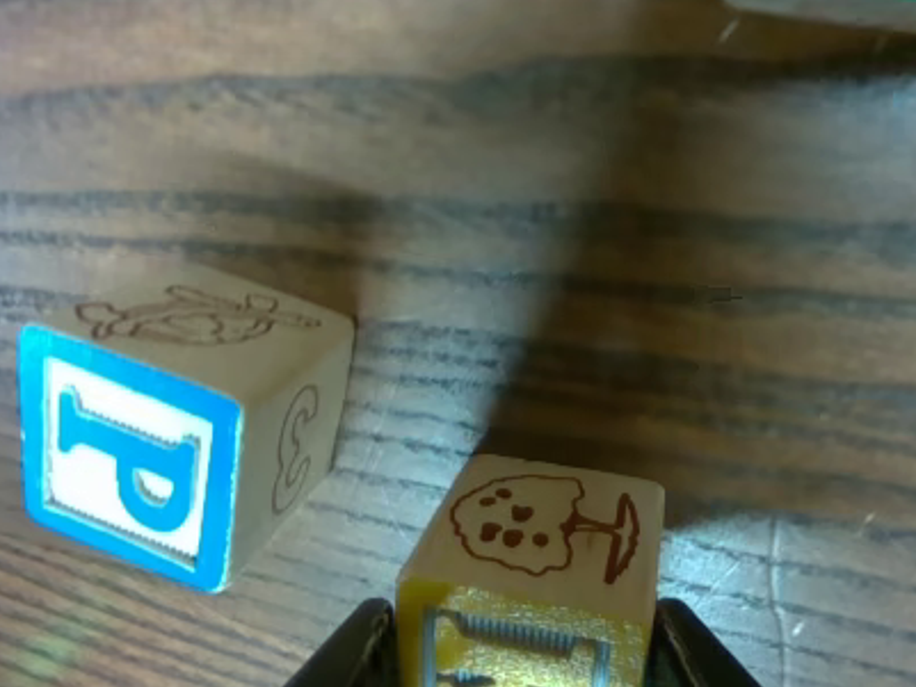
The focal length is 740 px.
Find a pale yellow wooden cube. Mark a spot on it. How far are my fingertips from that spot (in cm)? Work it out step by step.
Where the fingertips would meet: at (519, 641), depth ≈ 9.5 cm
Pale yellow wooden cube: at (524, 589), depth ≈ 8.4 cm
Ahead = object depth - fingertip depth = 8.4 - 9.5 = -1.1 cm
Right of the fingertips ≈ 0.1 cm
Down from the fingertips ≈ -1.0 cm
Distance = √(ahead² + right² + down²) = √((-1.1)² + 0.1² + (-1.0)²) = 1.5 cm
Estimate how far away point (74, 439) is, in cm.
9.0
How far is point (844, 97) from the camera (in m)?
0.085
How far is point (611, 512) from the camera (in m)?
0.100
